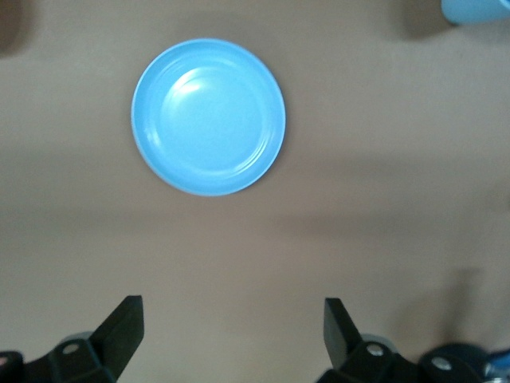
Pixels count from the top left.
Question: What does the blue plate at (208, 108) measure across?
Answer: roughly 19.9cm

